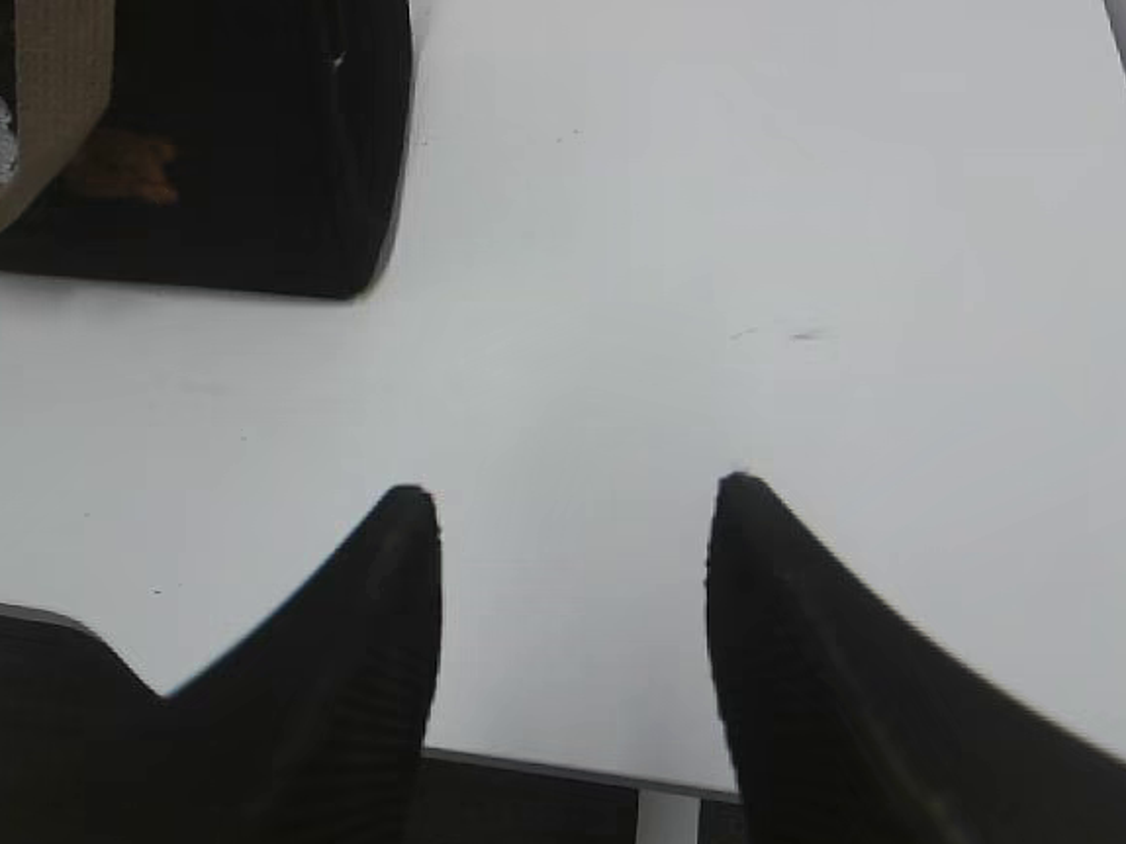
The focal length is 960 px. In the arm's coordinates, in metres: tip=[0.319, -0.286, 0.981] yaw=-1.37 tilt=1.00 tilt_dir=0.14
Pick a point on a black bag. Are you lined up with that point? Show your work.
Black bag: pixel (255, 102)
Going straight down, the gripper lands at: (509, 808)
Gap right in the image: about -0.090 m
Gap up in the image: about 0.192 m
Image right, in the arm's axes = (cos(yaw), sin(yaw)) = (cos(-1.37), sin(-1.37)) = (0.199, -0.980)
Image up, in the arm's axes = (-sin(yaw), cos(yaw)) = (0.980, 0.199)
Move = gap right * image right + gap up * image up = -0.090 * (0.199, -0.980) + 0.192 * (0.980, 0.199) = (0.170, 0.126) m
Goal = tip + move = (0.319, -0.286) + (0.170, 0.126) = (0.489, -0.160) m
Length of the move = sqrt(0.170^2 + 0.126^2) = 0.212 m
Lined up (within 0.02 m)? 0.212 >= 0.02, so no
